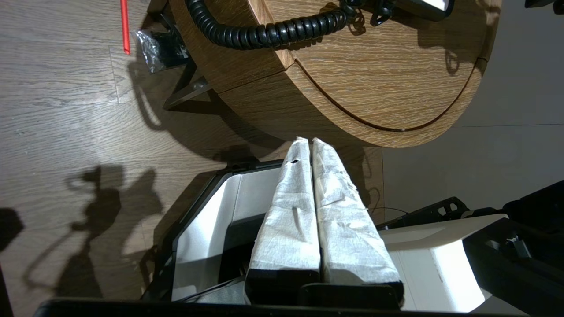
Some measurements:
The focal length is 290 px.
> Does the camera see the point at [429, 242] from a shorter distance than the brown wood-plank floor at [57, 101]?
yes
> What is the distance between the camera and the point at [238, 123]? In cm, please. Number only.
84.5
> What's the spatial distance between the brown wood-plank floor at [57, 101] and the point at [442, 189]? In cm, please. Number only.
110.1
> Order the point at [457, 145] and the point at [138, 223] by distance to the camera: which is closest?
point at [138, 223]
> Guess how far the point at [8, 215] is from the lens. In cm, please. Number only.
58.4
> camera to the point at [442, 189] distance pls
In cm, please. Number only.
95.4
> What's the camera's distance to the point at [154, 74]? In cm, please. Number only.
71.2
